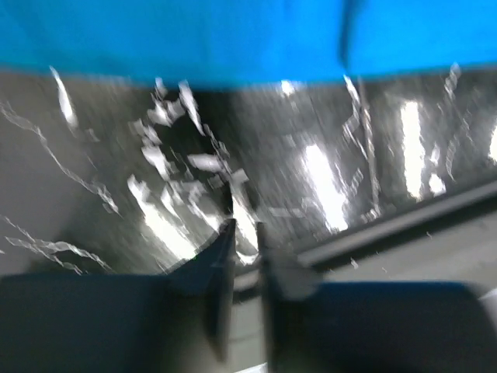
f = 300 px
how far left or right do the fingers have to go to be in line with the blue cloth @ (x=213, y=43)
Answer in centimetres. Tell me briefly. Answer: 1 cm left, roughly.
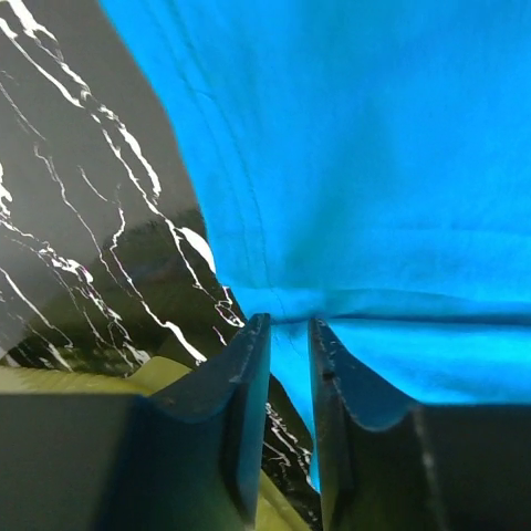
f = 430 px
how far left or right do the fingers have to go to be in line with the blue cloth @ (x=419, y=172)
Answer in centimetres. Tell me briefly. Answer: 3 cm right, roughly.
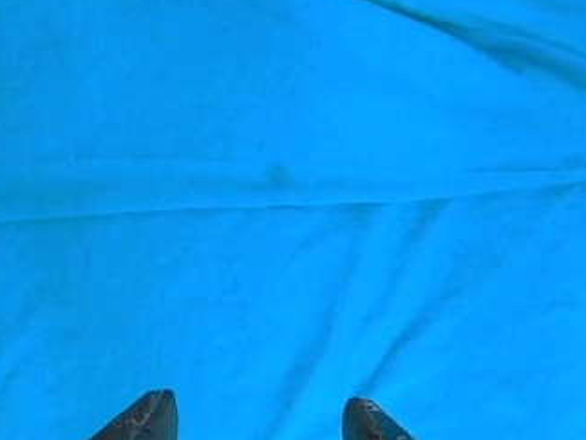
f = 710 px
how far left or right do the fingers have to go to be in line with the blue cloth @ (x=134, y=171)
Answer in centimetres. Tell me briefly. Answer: 5 cm left, roughly.
